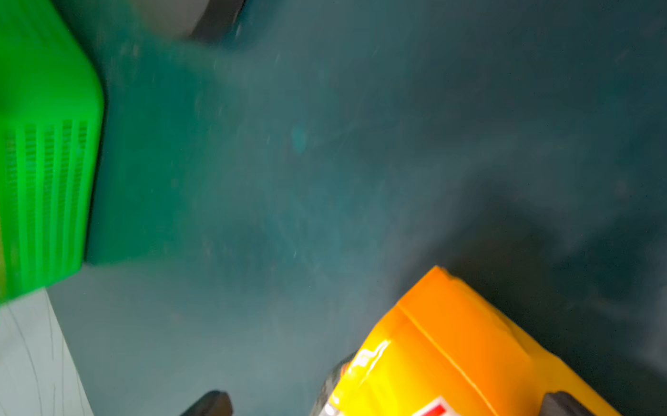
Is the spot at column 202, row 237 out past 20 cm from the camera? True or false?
true
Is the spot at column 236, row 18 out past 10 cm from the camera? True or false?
true
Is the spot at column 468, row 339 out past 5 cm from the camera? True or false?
true
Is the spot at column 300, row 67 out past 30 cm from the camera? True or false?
false
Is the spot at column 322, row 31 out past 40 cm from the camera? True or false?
false
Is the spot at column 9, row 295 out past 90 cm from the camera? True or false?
false
